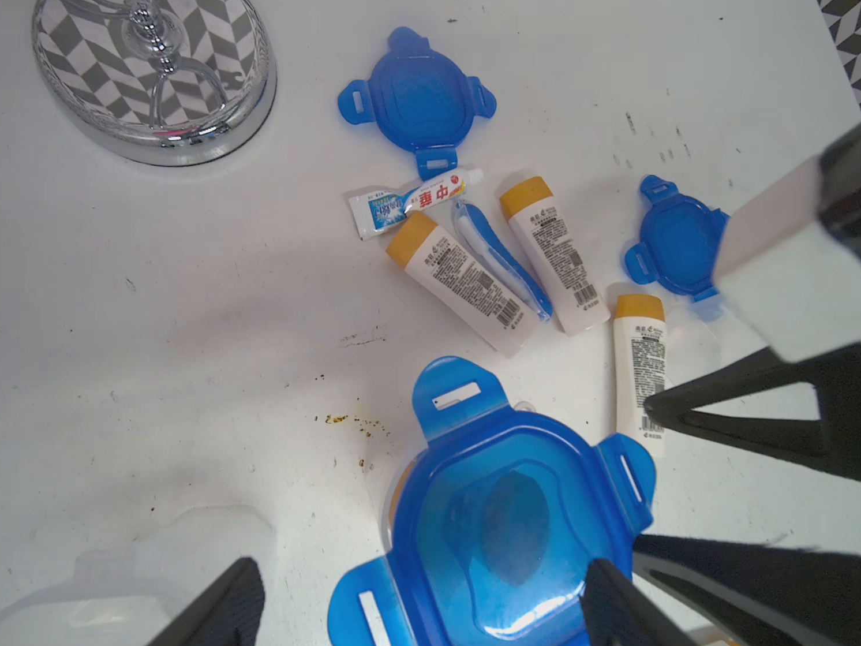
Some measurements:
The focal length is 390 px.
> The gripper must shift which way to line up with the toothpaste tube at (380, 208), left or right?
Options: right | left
left
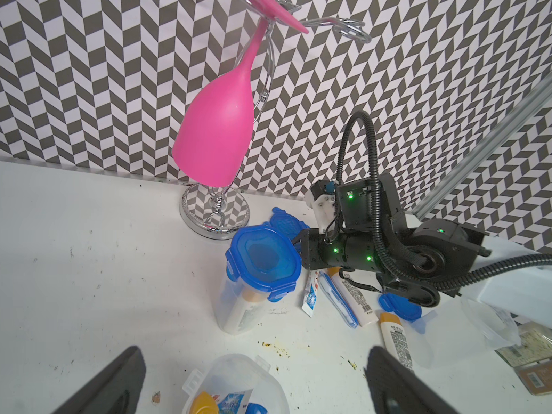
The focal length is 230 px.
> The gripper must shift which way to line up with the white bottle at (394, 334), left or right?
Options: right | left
right
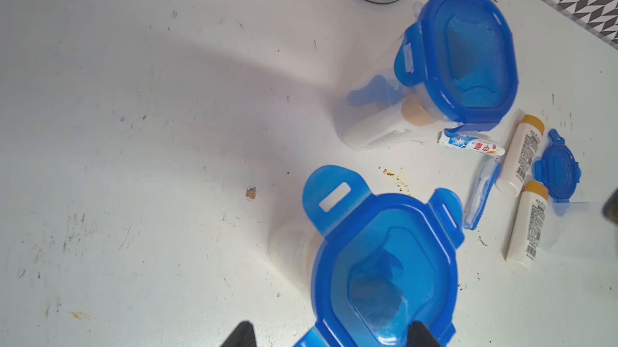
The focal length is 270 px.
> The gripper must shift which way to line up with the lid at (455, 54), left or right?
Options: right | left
right
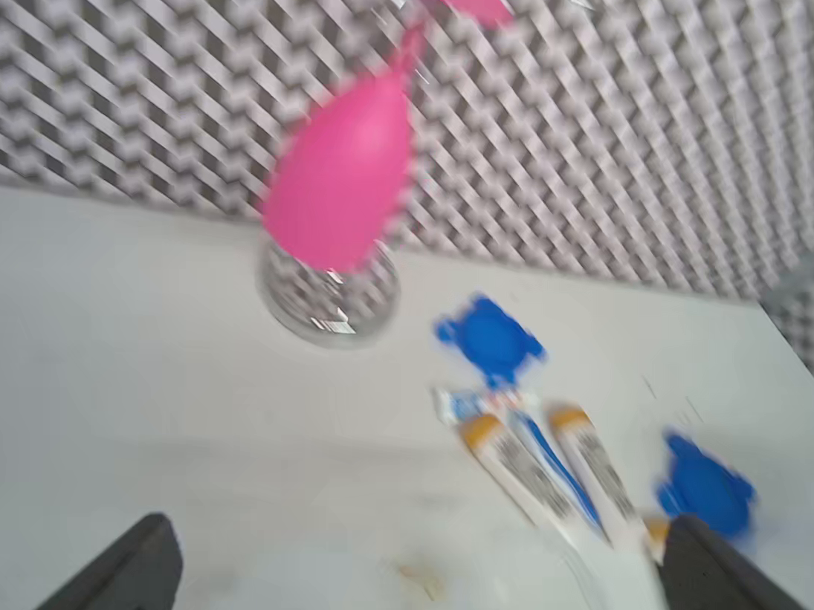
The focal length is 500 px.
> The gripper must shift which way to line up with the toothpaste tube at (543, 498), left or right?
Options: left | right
right
